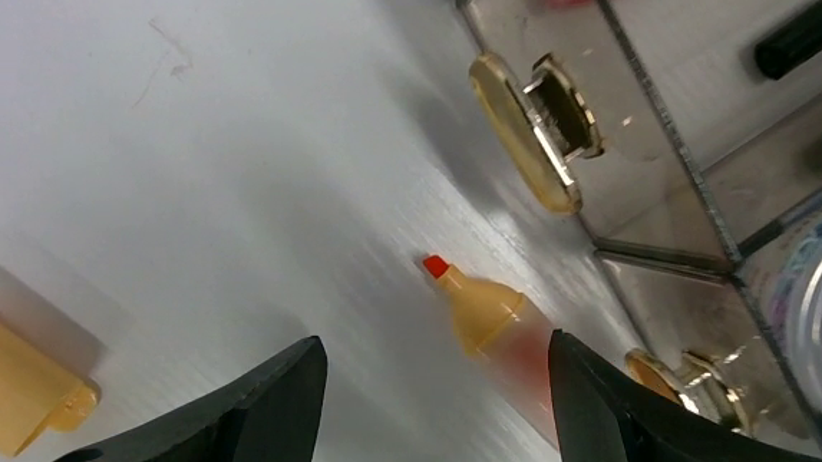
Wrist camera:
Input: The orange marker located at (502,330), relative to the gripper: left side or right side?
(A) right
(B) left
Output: A
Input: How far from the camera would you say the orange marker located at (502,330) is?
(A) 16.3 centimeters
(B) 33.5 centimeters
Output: A
